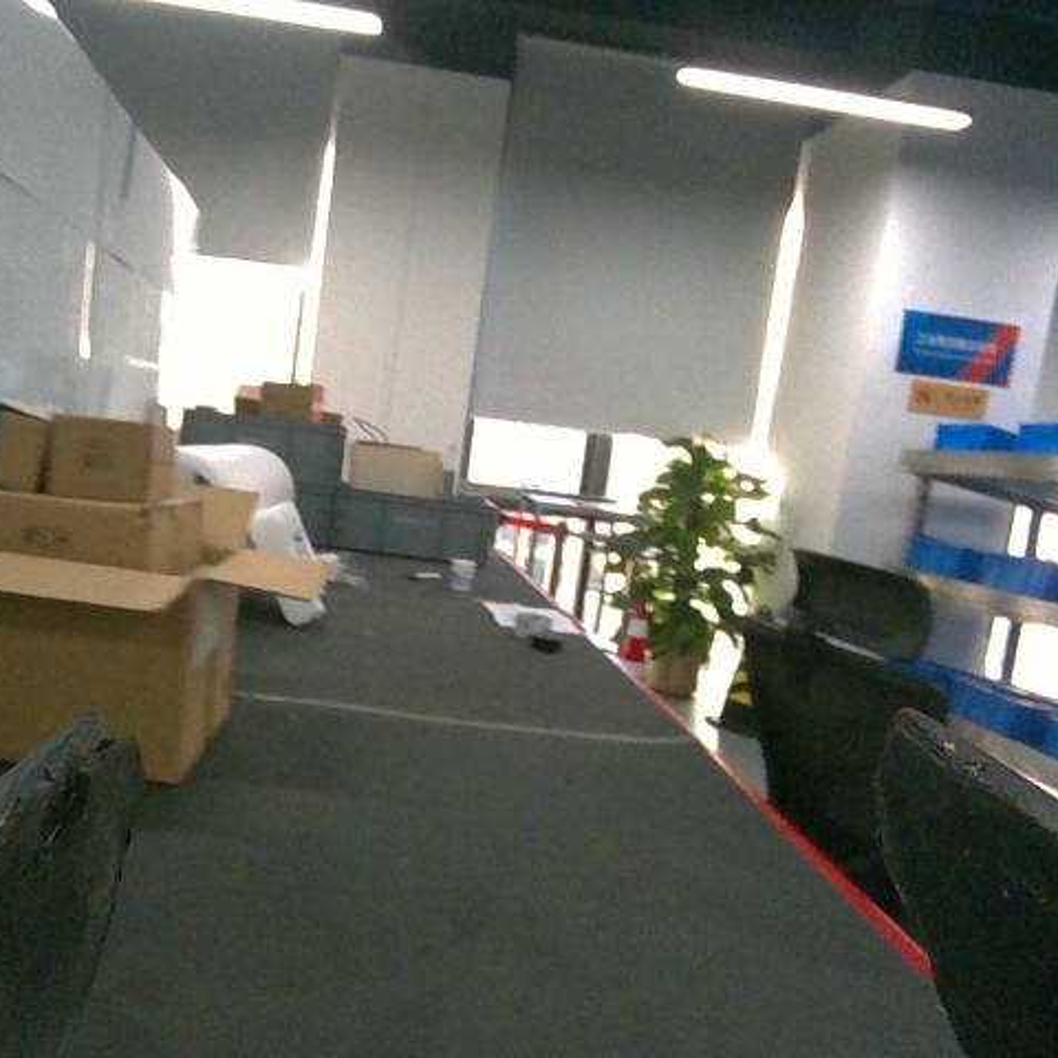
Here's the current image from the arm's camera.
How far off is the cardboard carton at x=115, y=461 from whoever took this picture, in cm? Its depth is about 107.7 centimeters.
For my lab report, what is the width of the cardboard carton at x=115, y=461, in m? 0.096 meters or so.
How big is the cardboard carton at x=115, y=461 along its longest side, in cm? My estimate is 14.4 centimeters.
